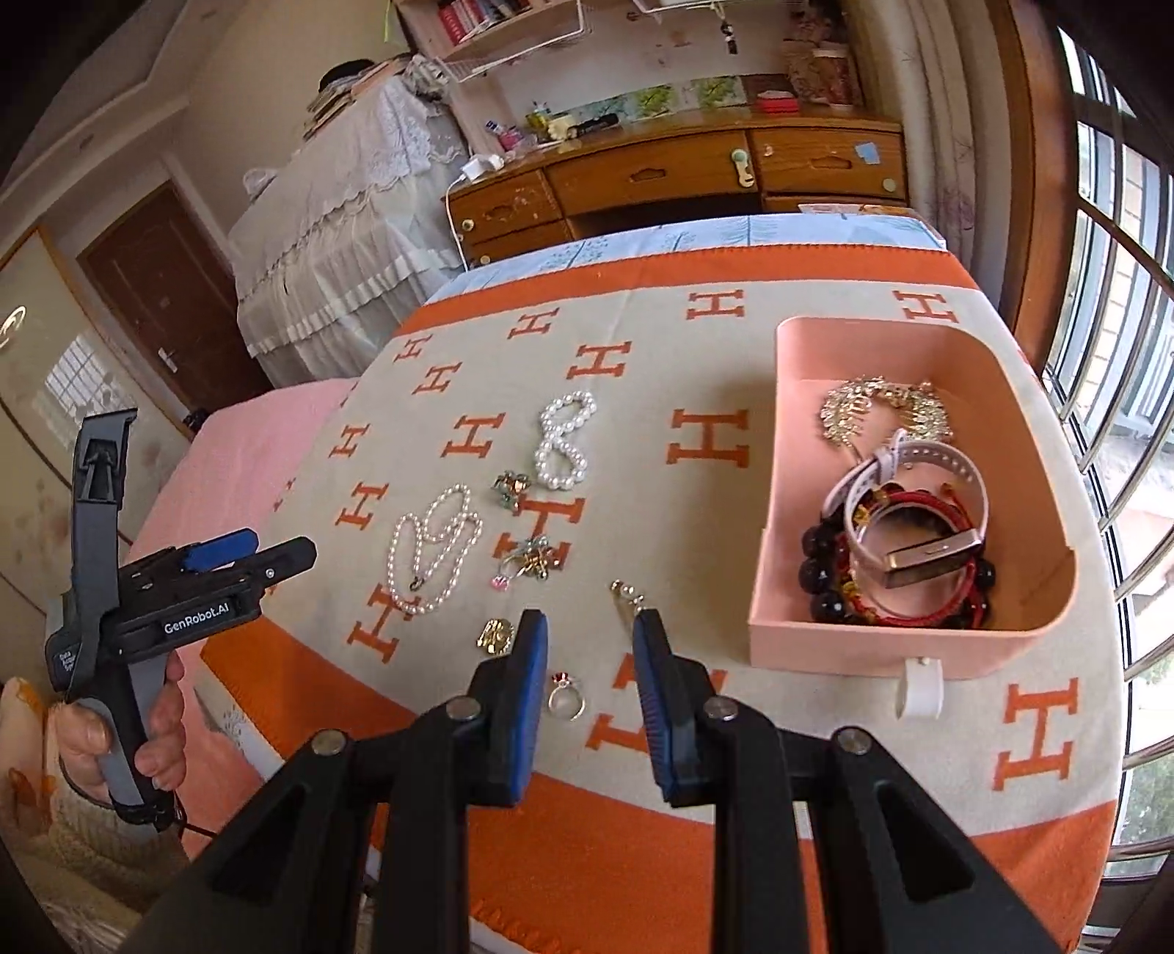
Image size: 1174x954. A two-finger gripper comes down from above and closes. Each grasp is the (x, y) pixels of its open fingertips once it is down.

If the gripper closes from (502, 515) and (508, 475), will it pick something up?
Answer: Yes

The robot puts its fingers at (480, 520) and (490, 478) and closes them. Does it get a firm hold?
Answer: No

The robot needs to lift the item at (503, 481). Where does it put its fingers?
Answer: [[511, 514], [519, 471]]

